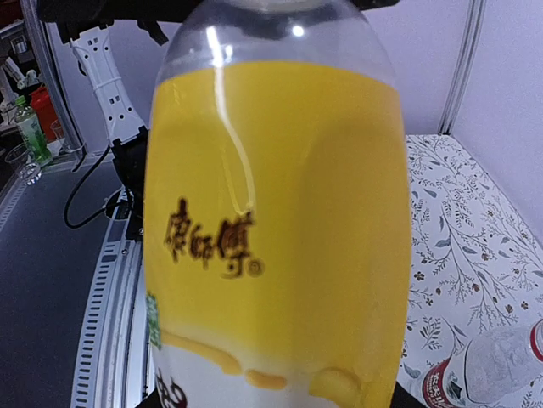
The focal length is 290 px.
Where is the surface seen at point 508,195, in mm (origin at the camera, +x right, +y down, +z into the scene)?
(557, -16, 525)

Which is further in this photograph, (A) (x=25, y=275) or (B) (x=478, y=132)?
(B) (x=478, y=132)

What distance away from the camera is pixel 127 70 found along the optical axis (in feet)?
1.800

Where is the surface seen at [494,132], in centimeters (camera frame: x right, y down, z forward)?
(54.5, -17.3, 55.2)

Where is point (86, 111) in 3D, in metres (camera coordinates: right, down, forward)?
(-0.455, -0.221, 0.581)

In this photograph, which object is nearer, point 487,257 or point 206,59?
point 206,59

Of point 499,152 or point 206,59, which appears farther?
point 499,152

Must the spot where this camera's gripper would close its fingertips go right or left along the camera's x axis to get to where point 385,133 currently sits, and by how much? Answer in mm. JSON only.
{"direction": "right", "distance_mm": 21}

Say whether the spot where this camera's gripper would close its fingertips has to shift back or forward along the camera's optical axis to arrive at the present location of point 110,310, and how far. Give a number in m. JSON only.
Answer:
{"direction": "forward", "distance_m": 0.269}

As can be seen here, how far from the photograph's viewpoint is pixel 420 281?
391mm

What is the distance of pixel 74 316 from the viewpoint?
0.350 meters

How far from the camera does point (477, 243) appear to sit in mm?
433

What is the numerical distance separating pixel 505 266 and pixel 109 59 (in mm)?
745

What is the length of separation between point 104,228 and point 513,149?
34.81 inches

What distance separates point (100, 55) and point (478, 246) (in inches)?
27.89

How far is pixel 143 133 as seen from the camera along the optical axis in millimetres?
415

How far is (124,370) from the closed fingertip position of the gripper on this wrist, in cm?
33.0

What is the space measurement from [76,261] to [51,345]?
0.159 metres

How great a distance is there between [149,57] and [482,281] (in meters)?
0.774

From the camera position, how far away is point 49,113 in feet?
2.222

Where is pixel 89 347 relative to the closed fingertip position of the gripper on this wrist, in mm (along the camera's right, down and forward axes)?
(-261, 152, 224)

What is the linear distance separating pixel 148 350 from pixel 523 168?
78.9 centimetres

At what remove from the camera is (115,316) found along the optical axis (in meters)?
0.355

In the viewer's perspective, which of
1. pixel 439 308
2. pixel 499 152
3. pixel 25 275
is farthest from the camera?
pixel 499 152

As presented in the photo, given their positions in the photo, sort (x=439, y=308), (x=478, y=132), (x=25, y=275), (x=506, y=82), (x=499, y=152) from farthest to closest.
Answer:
(x=478, y=132), (x=499, y=152), (x=506, y=82), (x=25, y=275), (x=439, y=308)

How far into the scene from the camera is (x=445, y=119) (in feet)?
2.358

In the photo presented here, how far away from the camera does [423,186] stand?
545mm
